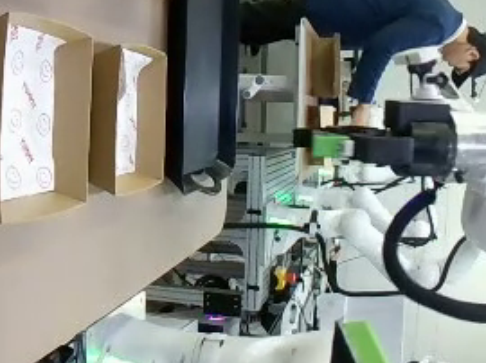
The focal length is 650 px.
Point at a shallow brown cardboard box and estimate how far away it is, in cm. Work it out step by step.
Position in the image: (72, 56)
Edges: (27, 219), (34, 16)
Size in pixels = sqrt((34 - 27)^2 + (219 - 16)^2) = 203 px
True size ≈ 15.6 cm
Distance from the camera = focal length * true size / size in pixels = 650 * 15.6 / 203 = 50.0 cm
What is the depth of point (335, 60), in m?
2.505
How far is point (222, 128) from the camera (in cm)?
105.2
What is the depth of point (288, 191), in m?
2.764
